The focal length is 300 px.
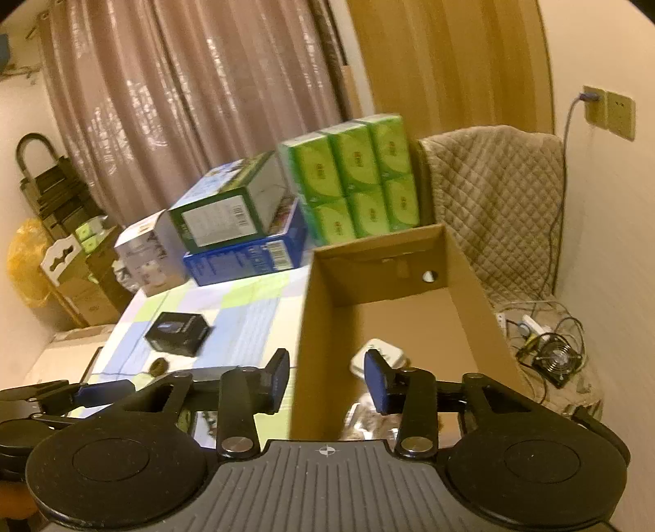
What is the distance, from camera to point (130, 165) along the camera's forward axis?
1.49 metres

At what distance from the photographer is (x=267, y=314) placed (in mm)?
588

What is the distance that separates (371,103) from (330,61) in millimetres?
806

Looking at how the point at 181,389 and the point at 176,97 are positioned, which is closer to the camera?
the point at 181,389

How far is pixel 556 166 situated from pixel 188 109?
1.61 metres

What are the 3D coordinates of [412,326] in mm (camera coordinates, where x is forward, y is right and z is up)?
(471, 136, -67)

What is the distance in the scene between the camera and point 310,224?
25.44 inches

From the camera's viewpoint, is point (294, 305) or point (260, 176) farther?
point (260, 176)

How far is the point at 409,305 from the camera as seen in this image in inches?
19.95

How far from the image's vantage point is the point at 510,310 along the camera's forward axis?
2.594 ft

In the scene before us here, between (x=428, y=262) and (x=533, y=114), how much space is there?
56.0 cm

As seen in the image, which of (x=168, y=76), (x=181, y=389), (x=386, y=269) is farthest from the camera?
(x=168, y=76)

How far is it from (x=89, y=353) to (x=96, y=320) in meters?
0.21

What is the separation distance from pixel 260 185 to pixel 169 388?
2.050 feet

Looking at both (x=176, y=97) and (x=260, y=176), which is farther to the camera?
(x=176, y=97)

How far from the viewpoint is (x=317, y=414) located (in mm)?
336

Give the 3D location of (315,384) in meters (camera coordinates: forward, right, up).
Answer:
(0.352, -0.013, -0.119)

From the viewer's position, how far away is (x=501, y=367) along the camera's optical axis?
0.27m

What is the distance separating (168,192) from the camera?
1626mm

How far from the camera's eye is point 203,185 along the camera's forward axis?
2.238 ft

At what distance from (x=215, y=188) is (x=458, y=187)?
562 millimetres

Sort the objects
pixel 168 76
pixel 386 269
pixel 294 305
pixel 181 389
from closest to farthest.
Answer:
pixel 181 389 → pixel 386 269 → pixel 294 305 → pixel 168 76

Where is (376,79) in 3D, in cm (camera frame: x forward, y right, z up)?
(57.8, 11.3, 46.5)
